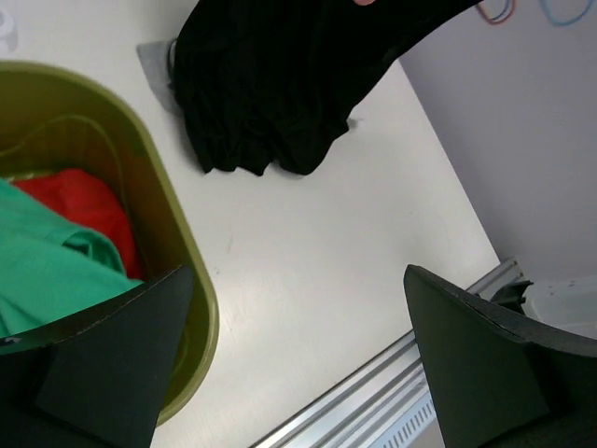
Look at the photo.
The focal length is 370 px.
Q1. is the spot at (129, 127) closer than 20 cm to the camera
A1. No.

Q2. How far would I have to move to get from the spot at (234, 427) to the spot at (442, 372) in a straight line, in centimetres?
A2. 37.6 cm.

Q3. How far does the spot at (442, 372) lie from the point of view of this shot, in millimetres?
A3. 110 mm.

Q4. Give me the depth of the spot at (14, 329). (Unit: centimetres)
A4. 21.4 cm.

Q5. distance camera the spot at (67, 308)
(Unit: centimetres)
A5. 23.3 cm.

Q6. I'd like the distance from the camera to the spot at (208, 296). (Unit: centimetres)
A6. 28.0 cm.

